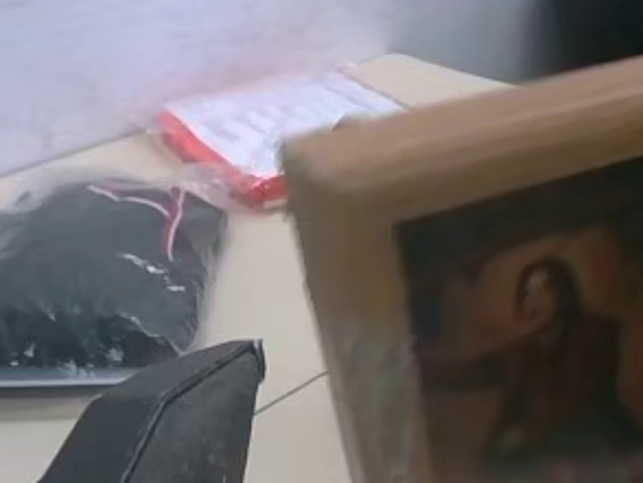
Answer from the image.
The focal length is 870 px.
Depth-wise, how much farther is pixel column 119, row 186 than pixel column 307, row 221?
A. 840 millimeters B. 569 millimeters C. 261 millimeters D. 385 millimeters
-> D
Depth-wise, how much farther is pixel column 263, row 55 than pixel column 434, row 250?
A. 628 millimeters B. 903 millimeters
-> A
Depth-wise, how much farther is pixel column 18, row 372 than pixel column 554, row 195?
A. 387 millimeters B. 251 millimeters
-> B
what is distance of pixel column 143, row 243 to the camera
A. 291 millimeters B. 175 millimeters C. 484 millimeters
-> C
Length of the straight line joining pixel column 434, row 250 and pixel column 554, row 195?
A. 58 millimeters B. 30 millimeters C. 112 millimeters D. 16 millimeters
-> B
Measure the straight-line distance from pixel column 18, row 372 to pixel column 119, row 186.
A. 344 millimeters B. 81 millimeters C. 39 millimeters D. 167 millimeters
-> D
